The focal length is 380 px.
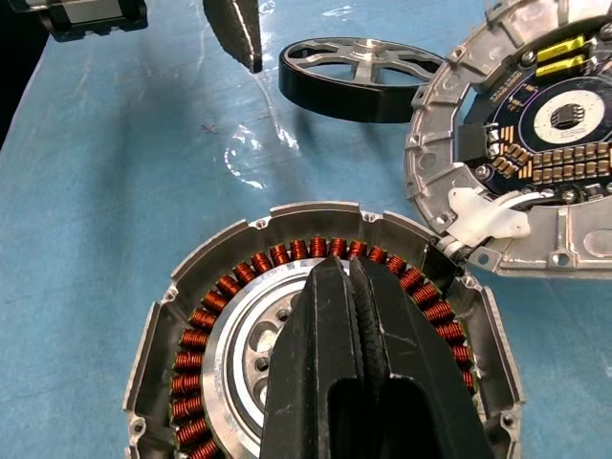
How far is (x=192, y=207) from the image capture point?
0.569ft

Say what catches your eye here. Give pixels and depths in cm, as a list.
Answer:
- silver hub [256, 353]: 10.5 cm

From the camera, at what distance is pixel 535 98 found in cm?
10.8

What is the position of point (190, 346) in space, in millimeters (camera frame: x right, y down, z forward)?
(-31, 32, 109)

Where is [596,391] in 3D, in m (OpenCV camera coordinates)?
(0.087, 0.046, 0.110)

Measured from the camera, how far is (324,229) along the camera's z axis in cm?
12.5

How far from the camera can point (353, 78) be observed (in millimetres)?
169

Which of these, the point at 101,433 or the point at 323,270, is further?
the point at 101,433

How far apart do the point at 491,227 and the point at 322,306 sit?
0.057m

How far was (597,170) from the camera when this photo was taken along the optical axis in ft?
0.305

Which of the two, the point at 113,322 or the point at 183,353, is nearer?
the point at 183,353

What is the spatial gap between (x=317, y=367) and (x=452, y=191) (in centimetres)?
7.4

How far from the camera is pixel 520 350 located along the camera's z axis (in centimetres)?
11.9

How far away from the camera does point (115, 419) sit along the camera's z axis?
12.2cm

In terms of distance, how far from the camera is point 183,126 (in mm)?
211

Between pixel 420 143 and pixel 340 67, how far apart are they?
7.7 centimetres

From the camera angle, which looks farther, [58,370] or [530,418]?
[58,370]

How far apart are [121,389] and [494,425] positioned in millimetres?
112
